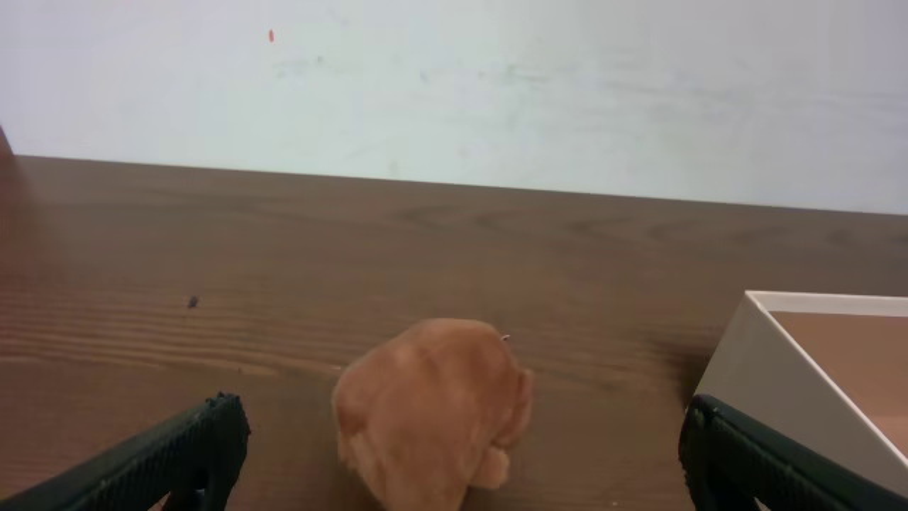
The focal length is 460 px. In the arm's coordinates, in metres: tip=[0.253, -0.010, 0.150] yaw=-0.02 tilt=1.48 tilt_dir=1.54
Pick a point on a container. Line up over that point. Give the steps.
Container: at (795, 371)
Going straight down, the gripper lands: below the image
Error right in the image ≈ 0.171 m
Error up in the image ≈ 0.096 m
Image right, in the arm's axes = (cos(yaw), sin(yaw)) = (cos(-0.02), sin(-0.02)) = (1.000, -0.020)
Image up, in the arm's axes = (-sin(yaw), cos(yaw)) = (0.020, 1.000)
Move = error right * image right + error up * image up = 0.171 * (1.000, -0.020) + 0.096 * (0.020, 1.000) = (0.173, 0.093) m
Target = tip + move = (0.253, -0.010) + (0.173, 0.093) = (0.426, 0.083) m
Distance to move = sqrt(0.173^2 + 0.093^2) = 0.196 m
Lined up already (within 0.02 m)? 0.196 >= 0.02, so no
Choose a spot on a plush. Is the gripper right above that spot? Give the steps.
Plush: at (432, 412)
Going straight down, the gripper lands: below the image
Error right in the image ≈ -0.003 m
Error up in the image ≈ 0.080 m
Image right, in the arm's axes = (cos(yaw), sin(yaw)) = (cos(-0.02), sin(-0.02)) = (1.000, -0.020)
Image up, in the arm's axes = (-sin(yaw), cos(yaw)) = (0.020, 1.000)
Move = error right * image right + error up * image up = -0.003 * (1.000, -0.020) + 0.080 * (0.020, 1.000) = (-0.001, 0.080) m
Target = tip + move = (0.253, -0.010) + (-0.001, 0.080) = (0.252, 0.070) m
Distance to move = sqrt((-0.001)^2 + 0.080^2) = 0.080 m
Lined up (within 0.02 m)? 0.080 >= 0.02, so no
